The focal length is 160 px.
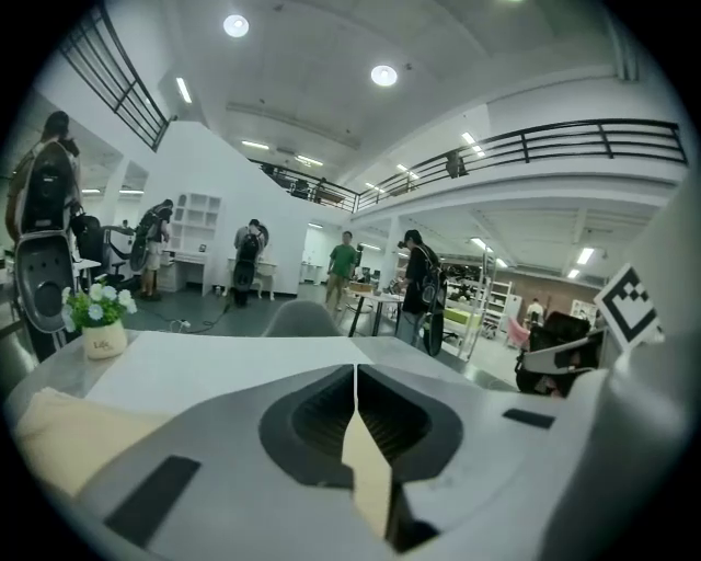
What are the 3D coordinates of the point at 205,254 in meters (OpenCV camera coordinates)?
(-2.816, -0.511, 2.508)

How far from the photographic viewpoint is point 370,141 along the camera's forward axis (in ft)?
16.24

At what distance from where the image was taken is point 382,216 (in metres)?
4.14

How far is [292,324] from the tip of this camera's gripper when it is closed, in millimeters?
740

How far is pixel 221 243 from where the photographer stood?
9.193ft

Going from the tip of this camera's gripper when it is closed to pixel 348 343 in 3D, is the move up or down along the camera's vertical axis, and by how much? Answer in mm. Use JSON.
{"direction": "down", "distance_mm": 184}

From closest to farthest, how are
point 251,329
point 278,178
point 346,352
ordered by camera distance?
point 346,352 → point 251,329 → point 278,178

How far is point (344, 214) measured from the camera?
551.3 centimetres

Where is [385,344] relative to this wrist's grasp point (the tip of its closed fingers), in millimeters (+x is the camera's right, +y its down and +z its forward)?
(121, 206, 538)

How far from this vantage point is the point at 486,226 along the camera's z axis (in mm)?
2953

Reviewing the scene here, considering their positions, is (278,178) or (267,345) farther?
(278,178)

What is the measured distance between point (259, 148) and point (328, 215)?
16.186ft

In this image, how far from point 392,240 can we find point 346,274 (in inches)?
54.16

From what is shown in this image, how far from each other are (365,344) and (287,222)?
3.61m

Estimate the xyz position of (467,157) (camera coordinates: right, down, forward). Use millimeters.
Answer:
(2272, -2494, 2455)

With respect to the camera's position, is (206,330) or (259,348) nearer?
(259,348)

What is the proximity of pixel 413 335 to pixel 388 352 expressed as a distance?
1.07 metres

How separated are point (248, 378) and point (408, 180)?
4590mm

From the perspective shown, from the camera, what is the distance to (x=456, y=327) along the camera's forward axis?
2.53m

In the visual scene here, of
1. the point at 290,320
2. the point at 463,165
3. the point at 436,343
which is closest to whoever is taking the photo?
the point at 290,320

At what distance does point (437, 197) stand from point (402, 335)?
8.438 ft

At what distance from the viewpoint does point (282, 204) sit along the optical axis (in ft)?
10.97

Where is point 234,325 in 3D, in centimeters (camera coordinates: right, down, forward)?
(-156.0, 58.6, 186.9)

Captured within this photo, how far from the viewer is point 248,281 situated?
234.1 centimetres

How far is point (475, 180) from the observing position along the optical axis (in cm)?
192.5

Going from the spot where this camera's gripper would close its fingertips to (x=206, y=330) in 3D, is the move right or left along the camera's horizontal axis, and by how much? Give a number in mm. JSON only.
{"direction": "left", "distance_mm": 1756}

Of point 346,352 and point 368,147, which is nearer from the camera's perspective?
point 346,352
